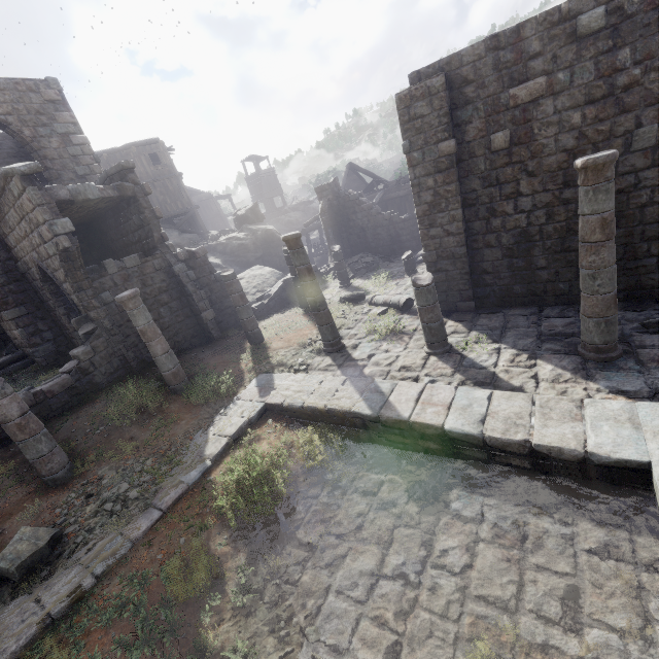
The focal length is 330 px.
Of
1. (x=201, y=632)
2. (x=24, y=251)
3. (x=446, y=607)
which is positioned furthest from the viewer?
(x=24, y=251)

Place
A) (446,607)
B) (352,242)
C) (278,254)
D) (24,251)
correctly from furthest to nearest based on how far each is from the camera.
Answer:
(278,254) → (352,242) → (24,251) → (446,607)

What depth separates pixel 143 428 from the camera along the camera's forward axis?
899 centimetres

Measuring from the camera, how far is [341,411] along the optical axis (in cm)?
734

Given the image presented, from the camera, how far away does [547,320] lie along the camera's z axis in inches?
351

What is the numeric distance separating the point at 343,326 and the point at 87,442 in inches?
338

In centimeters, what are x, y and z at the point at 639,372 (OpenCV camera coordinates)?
(587, 81, 623)

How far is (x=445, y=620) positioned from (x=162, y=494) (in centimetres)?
565

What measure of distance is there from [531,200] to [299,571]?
9848 millimetres

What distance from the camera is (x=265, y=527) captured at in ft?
19.5

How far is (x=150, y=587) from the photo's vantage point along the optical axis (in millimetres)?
5355

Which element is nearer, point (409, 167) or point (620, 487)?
point (620, 487)

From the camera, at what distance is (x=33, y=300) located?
13141mm

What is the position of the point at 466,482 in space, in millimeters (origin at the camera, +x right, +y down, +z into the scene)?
(2304, 2563, 5523)

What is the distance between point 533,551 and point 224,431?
651cm

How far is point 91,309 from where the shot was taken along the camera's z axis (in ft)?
34.6

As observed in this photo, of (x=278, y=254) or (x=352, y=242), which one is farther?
(x=278, y=254)

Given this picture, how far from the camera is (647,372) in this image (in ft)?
20.3

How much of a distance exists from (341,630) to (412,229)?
64.4ft

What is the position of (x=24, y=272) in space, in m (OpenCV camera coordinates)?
(-11.55, -2.16, 12.47)

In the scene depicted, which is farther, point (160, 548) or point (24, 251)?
point (24, 251)

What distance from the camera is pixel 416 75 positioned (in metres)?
8.58

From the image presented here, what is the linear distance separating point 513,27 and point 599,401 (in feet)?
26.8
